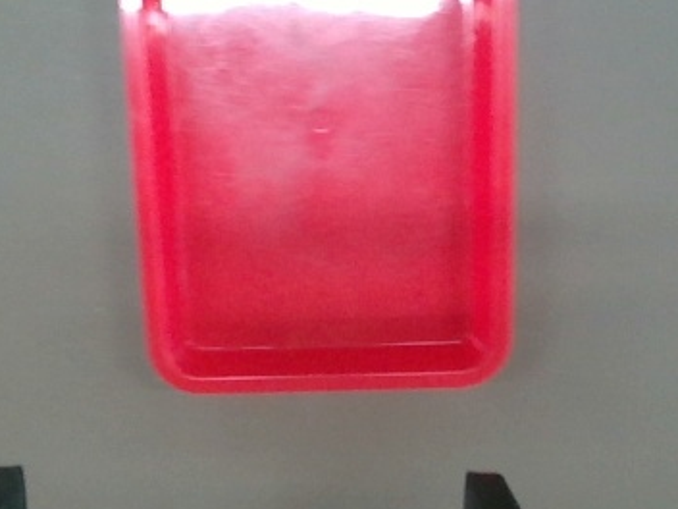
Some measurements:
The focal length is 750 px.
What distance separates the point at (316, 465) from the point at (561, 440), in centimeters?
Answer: Roughly 19.3 cm in a straight line.
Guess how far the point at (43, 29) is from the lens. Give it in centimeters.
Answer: Somewhere near 52.2 cm.
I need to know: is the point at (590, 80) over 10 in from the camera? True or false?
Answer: True.
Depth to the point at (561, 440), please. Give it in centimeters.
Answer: I'd say 60.0 cm.
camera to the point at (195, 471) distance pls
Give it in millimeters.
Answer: 602 mm or so.
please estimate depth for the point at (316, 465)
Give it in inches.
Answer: 23.7 in.
